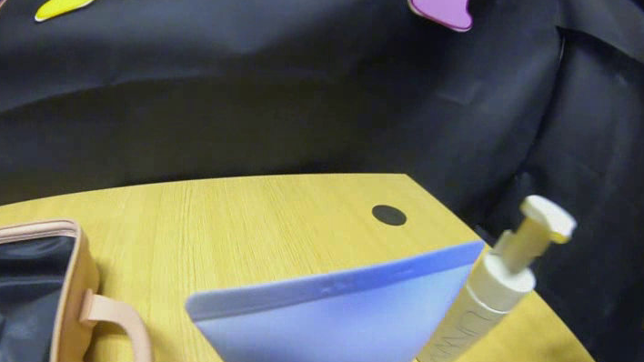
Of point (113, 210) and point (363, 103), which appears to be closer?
point (113, 210)

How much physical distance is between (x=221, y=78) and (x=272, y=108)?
0.09m

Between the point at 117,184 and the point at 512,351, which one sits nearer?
the point at 512,351

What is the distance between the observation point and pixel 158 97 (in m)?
0.31

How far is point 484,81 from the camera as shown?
0.45 m

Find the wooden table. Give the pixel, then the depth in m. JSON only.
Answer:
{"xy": [256, 219], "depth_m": 0.342}

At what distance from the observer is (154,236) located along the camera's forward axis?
28.1 cm

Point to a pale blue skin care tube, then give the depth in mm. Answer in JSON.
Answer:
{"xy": [328, 347], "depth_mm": 54}

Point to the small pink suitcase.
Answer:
[20,338]

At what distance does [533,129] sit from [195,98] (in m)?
0.60

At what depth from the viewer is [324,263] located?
296 mm

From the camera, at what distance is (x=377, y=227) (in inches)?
14.81

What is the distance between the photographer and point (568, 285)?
0.43 m

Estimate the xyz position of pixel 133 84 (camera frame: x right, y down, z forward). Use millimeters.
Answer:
(-230, -153, 287)

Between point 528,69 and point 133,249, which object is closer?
point 133,249

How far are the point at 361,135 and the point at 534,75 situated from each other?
37.9cm

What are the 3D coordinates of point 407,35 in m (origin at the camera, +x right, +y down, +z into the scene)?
(0.131, -0.274, 0.397)

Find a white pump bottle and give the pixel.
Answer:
(496, 292)

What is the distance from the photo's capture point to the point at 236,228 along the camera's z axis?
321 millimetres

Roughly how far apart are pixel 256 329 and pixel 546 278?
710 mm

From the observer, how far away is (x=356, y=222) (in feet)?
1.24
